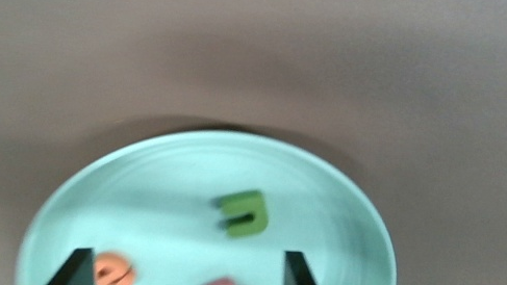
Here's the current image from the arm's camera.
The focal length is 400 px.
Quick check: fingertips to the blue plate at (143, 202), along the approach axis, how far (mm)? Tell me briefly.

Around 53 mm to go.

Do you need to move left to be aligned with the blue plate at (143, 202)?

Yes.

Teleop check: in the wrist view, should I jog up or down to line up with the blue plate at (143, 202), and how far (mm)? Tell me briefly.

I'd say 10 mm up.

